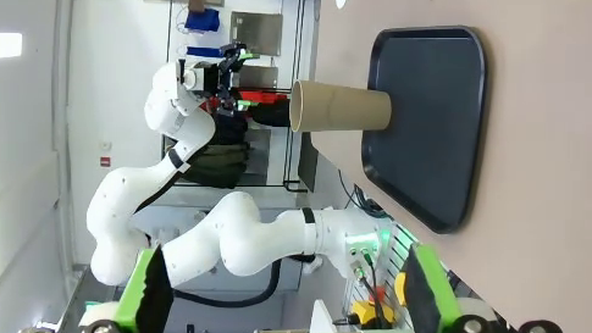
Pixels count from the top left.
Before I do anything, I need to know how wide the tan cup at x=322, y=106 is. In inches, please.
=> A grasp on the tan cup at x=322, y=106 requires a jaw opening of about 2.7 in.
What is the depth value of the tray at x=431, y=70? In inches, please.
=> The tray at x=431, y=70 lies at roughly 23.2 in from the camera.
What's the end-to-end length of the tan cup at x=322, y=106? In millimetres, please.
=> Lengthwise, the tan cup at x=322, y=106 comes in at around 168 mm.
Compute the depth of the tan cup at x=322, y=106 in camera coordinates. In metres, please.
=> In this image, the depth of the tan cup at x=322, y=106 is roughly 0.681 m.
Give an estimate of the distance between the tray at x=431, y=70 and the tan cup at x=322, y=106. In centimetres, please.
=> The distance separating the tray at x=431, y=70 and the tan cup at x=322, y=106 is roughly 17.8 cm.
